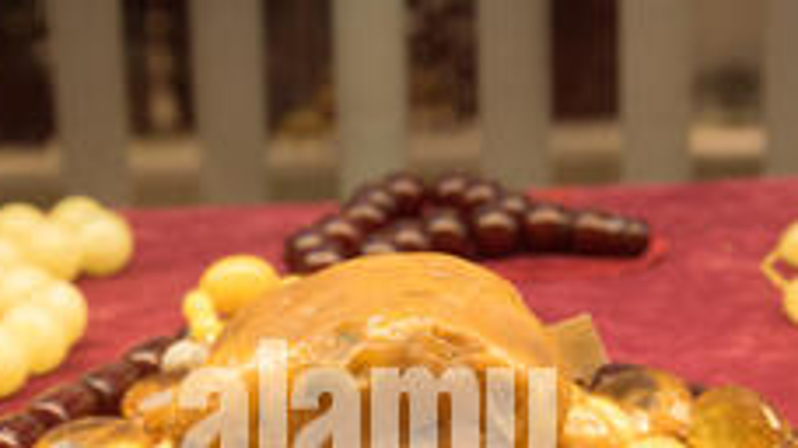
How long is the small cluster of dark beads at <456, 225> in reality?
[1] 160 millimetres [2] 571 millimetres [3] 85 millimetres [4] 302 millimetres
Answer:
3
Measure the straight-line distance from the large amber nugget at <362, 344> to the small cluster of dark beads at <456, 225>.
[1] 259 millimetres [2] 401 millimetres [3] 621 millimetres
Answer:
1
closest to cam between the large amber nugget at <362, 344> and the small cluster of dark beads at <456, 225>?
[1] the large amber nugget [2] the small cluster of dark beads
Answer:
1
